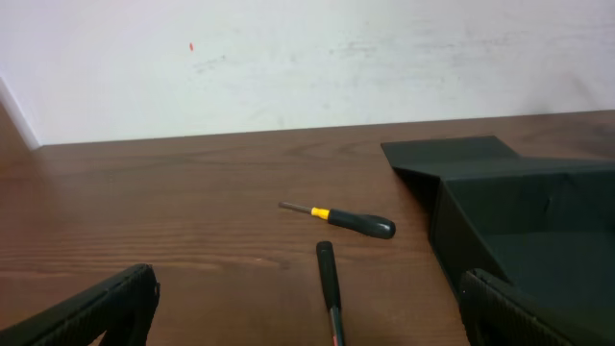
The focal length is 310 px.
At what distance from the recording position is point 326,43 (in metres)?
0.540

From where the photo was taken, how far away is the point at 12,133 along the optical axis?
22.90 inches

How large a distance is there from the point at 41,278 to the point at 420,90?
24.23 inches

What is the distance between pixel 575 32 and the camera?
1.756 feet

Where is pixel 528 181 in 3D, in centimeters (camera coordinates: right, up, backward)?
(21.6, -0.7, -30.6)

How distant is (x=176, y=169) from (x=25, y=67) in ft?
1.130

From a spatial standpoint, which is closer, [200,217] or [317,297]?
[317,297]

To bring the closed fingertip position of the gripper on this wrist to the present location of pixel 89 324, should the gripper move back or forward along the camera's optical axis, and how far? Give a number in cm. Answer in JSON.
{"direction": "back", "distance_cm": 2.7}

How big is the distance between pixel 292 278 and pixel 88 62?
0.540 metres

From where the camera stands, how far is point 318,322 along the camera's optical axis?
0.869 feet

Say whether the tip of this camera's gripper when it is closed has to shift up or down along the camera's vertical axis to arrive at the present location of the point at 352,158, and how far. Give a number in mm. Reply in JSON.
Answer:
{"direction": "up", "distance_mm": 59}

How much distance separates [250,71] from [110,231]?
13.44 inches

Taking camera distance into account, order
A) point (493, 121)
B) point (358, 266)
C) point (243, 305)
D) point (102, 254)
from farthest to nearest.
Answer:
point (493, 121)
point (102, 254)
point (358, 266)
point (243, 305)

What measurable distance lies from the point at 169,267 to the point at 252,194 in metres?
0.145

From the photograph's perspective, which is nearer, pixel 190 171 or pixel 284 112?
pixel 190 171

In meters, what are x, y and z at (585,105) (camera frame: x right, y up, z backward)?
(0.538, 0.134, -0.604)

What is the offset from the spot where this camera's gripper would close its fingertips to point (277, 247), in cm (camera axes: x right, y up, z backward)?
(-3.6, -4.7, -24.9)

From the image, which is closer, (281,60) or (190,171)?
(190,171)

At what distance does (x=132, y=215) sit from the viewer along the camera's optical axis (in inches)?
16.20

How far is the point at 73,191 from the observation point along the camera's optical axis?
0.471m

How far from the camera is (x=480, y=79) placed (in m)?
0.575

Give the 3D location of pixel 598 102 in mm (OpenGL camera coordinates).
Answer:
(560, 139, -602)

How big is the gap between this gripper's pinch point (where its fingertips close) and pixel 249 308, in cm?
21.3

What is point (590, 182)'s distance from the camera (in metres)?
0.307

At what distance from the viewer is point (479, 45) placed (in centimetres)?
54.5

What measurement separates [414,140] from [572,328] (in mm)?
508

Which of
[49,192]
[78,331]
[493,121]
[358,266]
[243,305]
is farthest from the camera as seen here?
[493,121]
